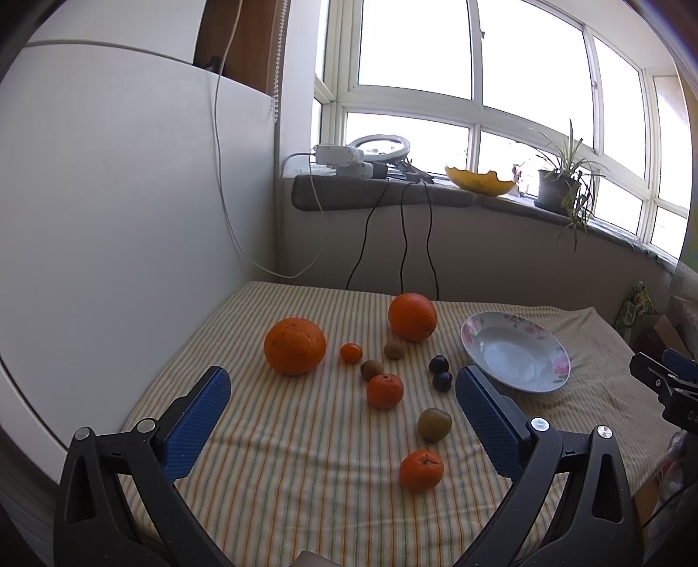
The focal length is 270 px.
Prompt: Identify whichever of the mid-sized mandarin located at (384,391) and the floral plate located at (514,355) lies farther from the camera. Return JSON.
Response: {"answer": "floral plate"}

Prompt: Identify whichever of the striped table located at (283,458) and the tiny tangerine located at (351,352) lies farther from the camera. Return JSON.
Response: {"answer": "tiny tangerine"}

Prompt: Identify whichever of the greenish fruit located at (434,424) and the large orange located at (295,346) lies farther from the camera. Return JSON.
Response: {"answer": "large orange"}

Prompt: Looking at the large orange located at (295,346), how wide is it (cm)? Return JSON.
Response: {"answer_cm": 7.1}

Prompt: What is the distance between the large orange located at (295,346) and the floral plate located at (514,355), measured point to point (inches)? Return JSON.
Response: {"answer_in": 12.0}

